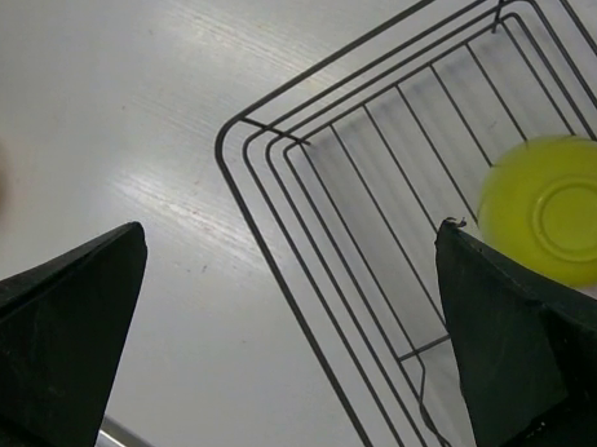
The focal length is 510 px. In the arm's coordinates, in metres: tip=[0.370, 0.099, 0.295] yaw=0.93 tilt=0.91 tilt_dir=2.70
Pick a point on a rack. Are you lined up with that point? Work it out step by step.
Rack: pixel (345, 166)
Where the gripper would land if it went straight down: (385, 199)
Error right in the picture ≈ -0.033 m
Error up in the picture ≈ 0.028 m
Picture right, in the arm's axes = (cos(yaw), sin(yaw)) = (cos(0.93), sin(0.93)) = (0.598, 0.802)
Picture up, in the arm's axes = (-sin(yaw), cos(yaw)) = (-0.802, 0.598)
Move = error right · picture right + error up · picture up = -0.033 · (0.598, 0.802) + 0.028 · (-0.802, 0.598) = (-0.042, -0.010) m
New position = tip + move = (0.370, 0.099) + (-0.042, -0.010) = (0.328, 0.089) m
Length of the move = √((-0.042)² + (-0.010)²) = 0.043 m
Lined up (within 0.02 m)? 0.043 ≥ 0.02, so no
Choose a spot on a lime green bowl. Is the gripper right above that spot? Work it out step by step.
Lime green bowl: pixel (564, 207)
Where the gripper would land if it went straight down: (385, 199)
Error right in the picture ≈ 0.120 m
Error up in the picture ≈ 0.000 m
Picture right, in the arm's axes = (cos(yaw), sin(yaw)) = (cos(0.93), sin(0.93)) = (0.598, 0.802)
Picture up, in the arm's axes = (-sin(yaw), cos(yaw)) = (-0.802, 0.598)
Move = error right · picture right + error up · picture up = 0.120 · (0.598, 0.802) + 0.000 · (-0.802, 0.598) = (0.072, 0.096) m
New position = tip + move = (0.370, 0.099) + (0.072, 0.096) = (0.442, 0.195) m
Length of the move = √(0.072² + 0.096²) = 0.120 m
Lined up (within 0.02 m)? 0.120 ≥ 0.02, so no
